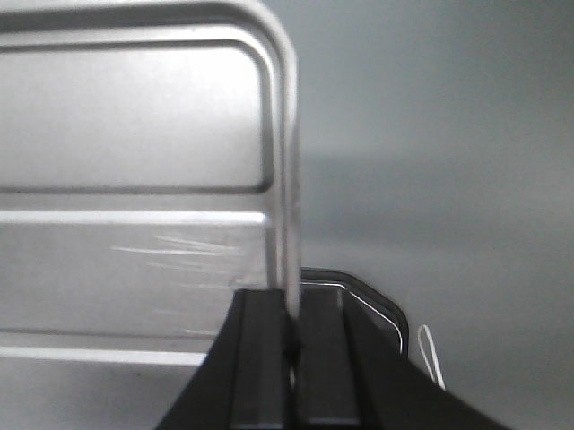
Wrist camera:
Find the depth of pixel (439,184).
Its depth is about 37.6 inches.
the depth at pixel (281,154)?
Pixel (281,154) sits about 4.6 inches away.
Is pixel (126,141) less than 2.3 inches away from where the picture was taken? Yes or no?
No
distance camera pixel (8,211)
Estimated at 5.2 inches.
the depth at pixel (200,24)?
It's 4.4 inches away.
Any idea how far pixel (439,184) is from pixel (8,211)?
Close to 36.3 inches.
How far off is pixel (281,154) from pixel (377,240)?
roughly 35.1 inches
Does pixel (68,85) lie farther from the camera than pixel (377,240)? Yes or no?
No
